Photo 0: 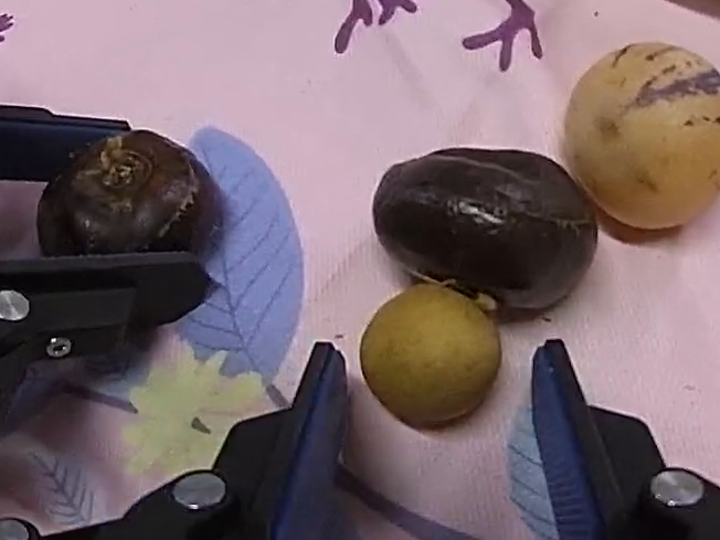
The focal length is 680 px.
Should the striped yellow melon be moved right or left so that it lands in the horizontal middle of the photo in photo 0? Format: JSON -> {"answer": "left"}
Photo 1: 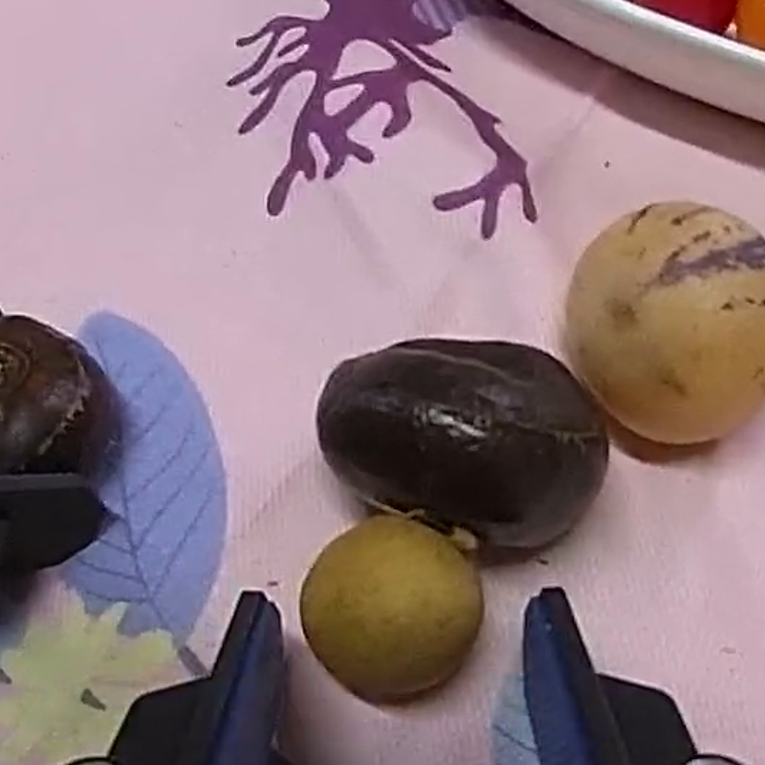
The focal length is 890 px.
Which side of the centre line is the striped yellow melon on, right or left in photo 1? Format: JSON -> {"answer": "right"}
